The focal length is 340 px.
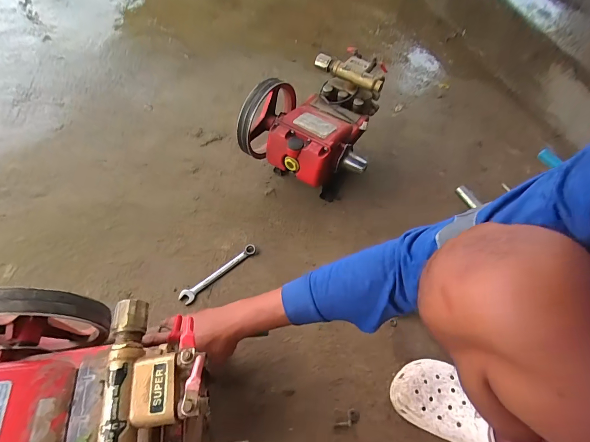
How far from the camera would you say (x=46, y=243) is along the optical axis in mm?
724

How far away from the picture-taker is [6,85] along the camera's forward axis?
1053mm

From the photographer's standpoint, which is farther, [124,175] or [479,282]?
[124,175]

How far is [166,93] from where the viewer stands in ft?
3.416

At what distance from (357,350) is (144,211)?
55.8 cm

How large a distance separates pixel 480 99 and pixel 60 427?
1347mm

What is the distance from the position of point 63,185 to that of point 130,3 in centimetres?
91.7

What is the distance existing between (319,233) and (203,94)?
23.74 inches

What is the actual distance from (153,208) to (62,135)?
0.371 metres

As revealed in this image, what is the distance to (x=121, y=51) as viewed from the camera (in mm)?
1096

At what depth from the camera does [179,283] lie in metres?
0.684

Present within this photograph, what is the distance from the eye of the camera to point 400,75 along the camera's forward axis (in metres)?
1.157

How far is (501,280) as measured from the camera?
0.208 meters

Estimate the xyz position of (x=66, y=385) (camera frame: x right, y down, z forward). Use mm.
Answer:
(-251, 181, 371)

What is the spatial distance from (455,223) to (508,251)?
0.135 m

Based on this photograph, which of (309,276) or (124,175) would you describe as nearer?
(309,276)

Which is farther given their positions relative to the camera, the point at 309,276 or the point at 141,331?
the point at 309,276

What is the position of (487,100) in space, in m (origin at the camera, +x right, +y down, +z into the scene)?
(0.651, -0.406, 1.141)

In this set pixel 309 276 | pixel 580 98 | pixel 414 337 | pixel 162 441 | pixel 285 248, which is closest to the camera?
pixel 162 441

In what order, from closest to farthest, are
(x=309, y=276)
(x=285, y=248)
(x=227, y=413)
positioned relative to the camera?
1. (x=309, y=276)
2. (x=227, y=413)
3. (x=285, y=248)

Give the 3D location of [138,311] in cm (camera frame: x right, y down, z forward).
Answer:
(-16.2, 9.4, 35.0)

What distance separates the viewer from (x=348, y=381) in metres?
0.593

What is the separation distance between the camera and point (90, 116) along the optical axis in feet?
3.184
